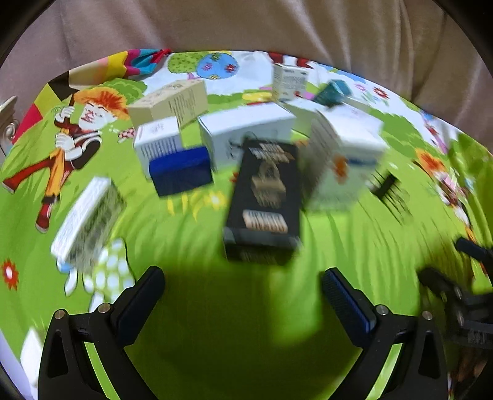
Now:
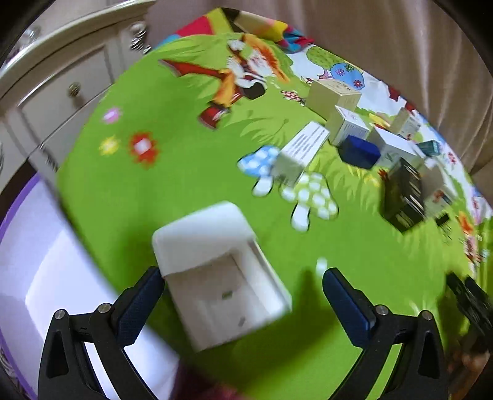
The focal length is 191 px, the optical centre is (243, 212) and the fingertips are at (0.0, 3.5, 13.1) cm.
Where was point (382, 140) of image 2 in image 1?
[205, 133]
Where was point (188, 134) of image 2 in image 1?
[31, 245]
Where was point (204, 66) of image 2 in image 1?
[34, 163]
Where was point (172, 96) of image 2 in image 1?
[15, 215]
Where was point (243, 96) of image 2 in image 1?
[73, 170]
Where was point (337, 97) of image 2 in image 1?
[148, 112]
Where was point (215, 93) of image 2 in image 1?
[47, 185]
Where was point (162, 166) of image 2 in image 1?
[21, 286]
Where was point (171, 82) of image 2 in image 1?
[12, 201]
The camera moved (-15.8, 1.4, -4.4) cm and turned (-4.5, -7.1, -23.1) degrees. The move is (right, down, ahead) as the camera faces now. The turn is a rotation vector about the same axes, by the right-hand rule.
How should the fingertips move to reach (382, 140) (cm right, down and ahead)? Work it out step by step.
Match in image 1: (205, 133)
Lens distortion: too large to triangulate
Depth by eye ≈ 18.0 cm
Right of the camera ≈ 17.5 cm
Down from the camera ≈ -9.1 cm
From the fingertips = (right, down, depth) - fingertips = (17.5, -9.1, 18.0) - (0.0, 3.5, 13.1) = (17.5, -12.6, 4.9) cm
If I closed now, would that point be between the fingertips? no
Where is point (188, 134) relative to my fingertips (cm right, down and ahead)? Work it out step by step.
Match in image 1: (31, 245)
Lens distortion: too large to triangulate
Depth by eye ≈ 17.3 cm
Right of the camera ≈ -5.5 cm
Down from the camera ≈ -7.8 cm
From the fingertips = (right, down, depth) - fingertips = (-5.5, -7.8, 17.3) - (0.0, 3.5, 13.1) = (-5.5, -11.3, 4.2) cm
If I closed now, would that point be between the fingertips? no
